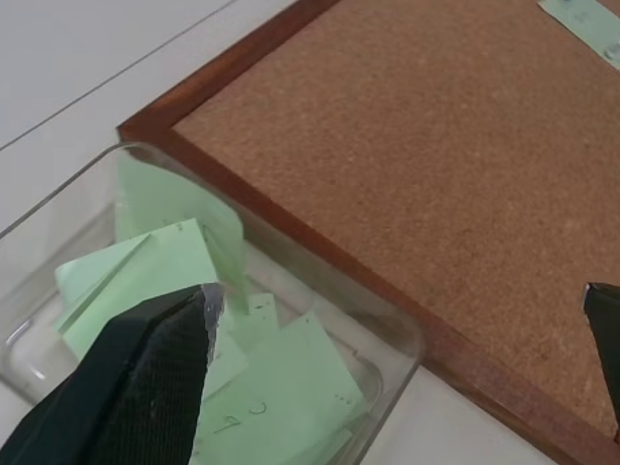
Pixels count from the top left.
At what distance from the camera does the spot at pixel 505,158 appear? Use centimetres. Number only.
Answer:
29.0
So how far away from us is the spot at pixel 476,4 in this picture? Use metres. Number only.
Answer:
0.358
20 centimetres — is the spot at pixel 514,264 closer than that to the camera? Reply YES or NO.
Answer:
NO
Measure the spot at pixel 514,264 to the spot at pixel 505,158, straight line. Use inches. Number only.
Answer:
2.6
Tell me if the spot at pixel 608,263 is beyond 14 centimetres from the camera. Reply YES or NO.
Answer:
YES
